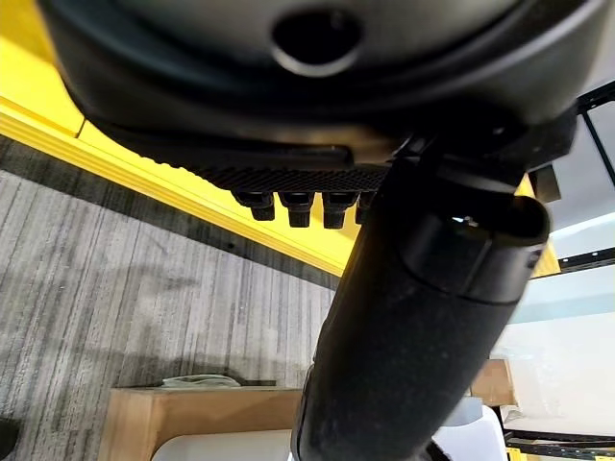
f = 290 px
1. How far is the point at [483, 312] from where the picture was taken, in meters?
0.065 meters
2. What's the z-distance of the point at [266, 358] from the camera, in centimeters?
68.5 centimeters
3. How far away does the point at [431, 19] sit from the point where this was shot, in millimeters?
47 millimeters
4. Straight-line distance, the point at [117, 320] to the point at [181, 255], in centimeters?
16.0 centimeters
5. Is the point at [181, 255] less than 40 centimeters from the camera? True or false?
False
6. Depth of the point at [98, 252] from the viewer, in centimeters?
49.8 centimeters
